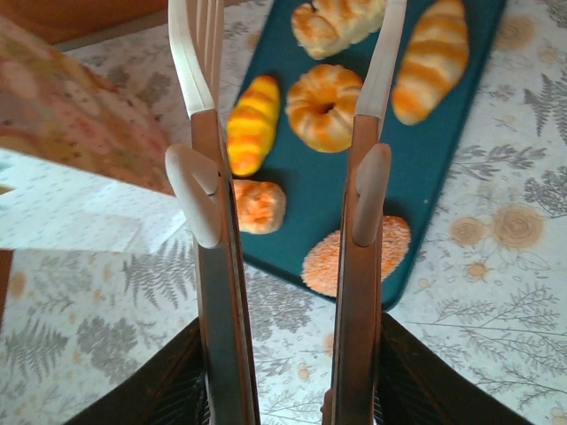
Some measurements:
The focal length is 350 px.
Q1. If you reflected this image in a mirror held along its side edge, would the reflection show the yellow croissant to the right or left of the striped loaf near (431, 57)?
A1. Right

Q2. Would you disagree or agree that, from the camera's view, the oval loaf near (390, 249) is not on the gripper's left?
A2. Agree

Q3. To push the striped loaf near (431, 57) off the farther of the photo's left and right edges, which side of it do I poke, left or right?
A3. Right

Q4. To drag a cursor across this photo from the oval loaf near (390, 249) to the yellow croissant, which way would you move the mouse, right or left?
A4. Left

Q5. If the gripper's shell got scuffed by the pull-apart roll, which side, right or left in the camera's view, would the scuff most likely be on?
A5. Right

